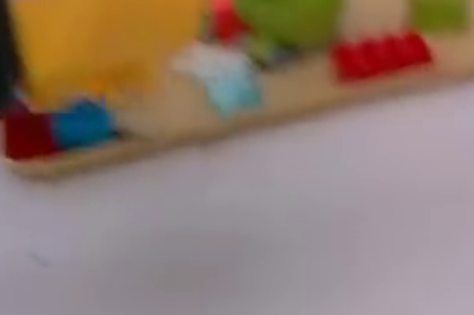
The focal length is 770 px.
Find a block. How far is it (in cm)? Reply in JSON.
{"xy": [439, 6], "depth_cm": 53.5}
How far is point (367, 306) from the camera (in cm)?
37.9
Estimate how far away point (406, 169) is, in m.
0.45
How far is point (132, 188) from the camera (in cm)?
47.0
